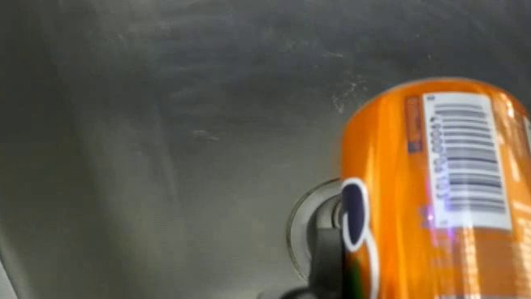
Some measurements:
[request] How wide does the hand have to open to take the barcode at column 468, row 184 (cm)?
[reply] 1.8 cm
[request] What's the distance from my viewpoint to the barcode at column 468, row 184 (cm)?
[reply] 14.1 cm
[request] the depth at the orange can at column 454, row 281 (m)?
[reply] 0.130 m
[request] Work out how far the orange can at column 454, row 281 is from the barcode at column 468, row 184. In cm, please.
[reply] 2.5 cm
